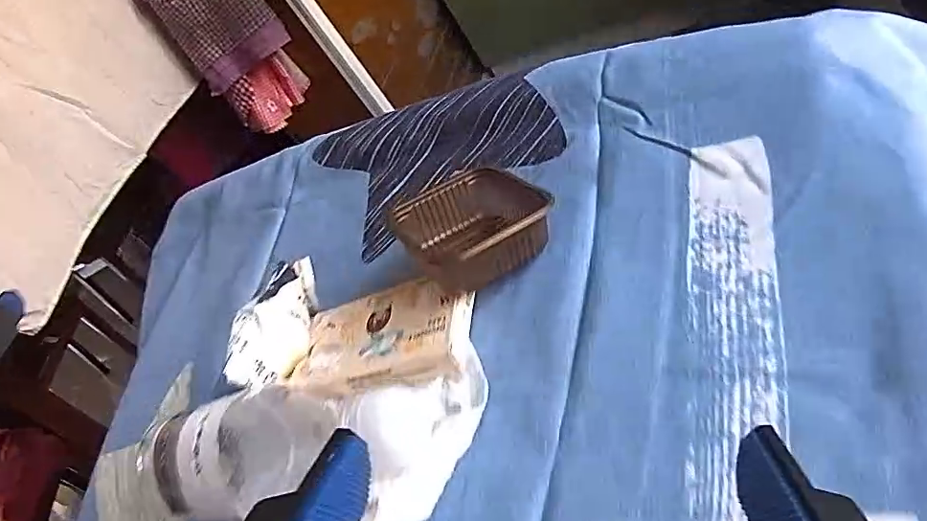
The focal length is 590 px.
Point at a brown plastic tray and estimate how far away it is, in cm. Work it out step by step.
Position in the image: (471, 224)
Edges: (412, 255), (549, 195)
Apparent span = sqrt((549 - 412)^2 + (255 - 195)^2) = 150 px
Physical span: about 7.0 cm
Distance from the camera = focal length * physical span / apparent span = 590 * 7.0 / 150 = 27.5 cm
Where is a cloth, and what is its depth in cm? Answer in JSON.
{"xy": [741, 330], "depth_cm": 21.8}
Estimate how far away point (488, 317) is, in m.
0.278
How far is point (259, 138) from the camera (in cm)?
161.0
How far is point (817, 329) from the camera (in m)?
0.203
